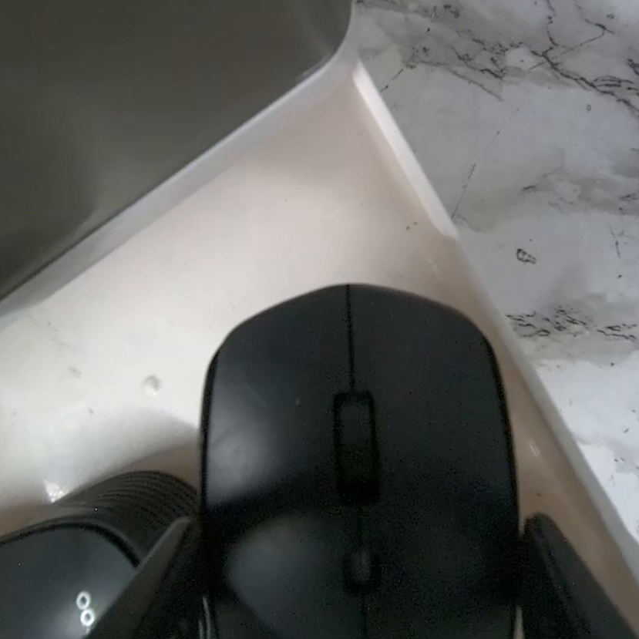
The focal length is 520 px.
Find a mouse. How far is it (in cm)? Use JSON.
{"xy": [356, 439], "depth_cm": 8.4}
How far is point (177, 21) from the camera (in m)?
0.08
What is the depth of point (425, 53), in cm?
24.1
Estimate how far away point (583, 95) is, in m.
0.23
